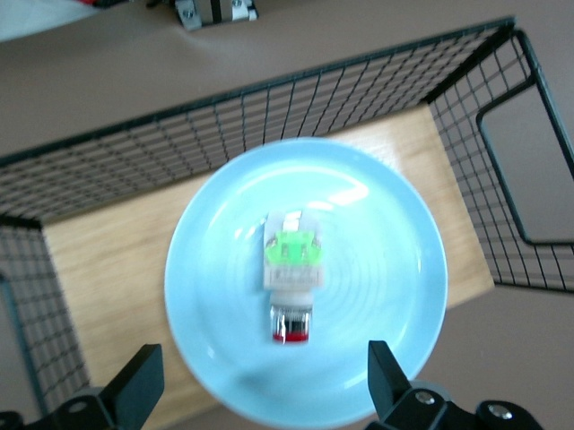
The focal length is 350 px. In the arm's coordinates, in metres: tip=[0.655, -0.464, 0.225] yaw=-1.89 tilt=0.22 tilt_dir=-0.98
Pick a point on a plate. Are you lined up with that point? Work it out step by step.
Plate: pixel (377, 296)
Going straight down, the gripper lands at: (260, 319)
Offset right in the picture ≈ 0.083 m
Offset up in the picture ≈ 0.014 m
Picture right, in the arm's axes = (cos(yaw), sin(yaw)) = (cos(-1.89), sin(-1.89)) = (-0.314, -0.949)
Picture up, in the arm's axes = (-sin(yaw), cos(yaw)) = (0.949, -0.314)
Move = offset right * picture right + offset up * picture up = 0.083 * (-0.314, -0.949) + 0.014 * (0.949, -0.314) = (-0.013, -0.083) m
Goal = tip + move = (0.655, -0.464) + (-0.013, -0.083) = (0.642, -0.547) m
Distance to move = sqrt((-0.013)^2 + (-0.083)^2) = 0.084 m
Lined up (within 0.02 m)? 0.084 >= 0.02, so no
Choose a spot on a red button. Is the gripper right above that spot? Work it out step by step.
Red button: pixel (291, 273)
Going straight down, the gripper lands at: (260, 319)
Offset right in the picture ≈ 0.019 m
Offset up in the picture ≈ 0.033 m
Picture right, in the arm's axes = (cos(yaw), sin(yaw)) = (cos(-1.89), sin(-1.89)) = (-0.314, -0.949)
Picture up, in the arm's axes = (-sin(yaw), cos(yaw)) = (0.949, -0.314)
Move = offset right * picture right + offset up * picture up = 0.019 * (-0.314, -0.949) + 0.033 * (0.949, -0.314) = (0.025, -0.028) m
Goal = tip + move = (0.655, -0.464) + (0.025, -0.028) = (0.680, -0.492) m
Distance to move = sqrt(0.025^2 + (-0.028)^2) = 0.038 m
Lined up (within 0.02 m)? 0.038 >= 0.02, so no
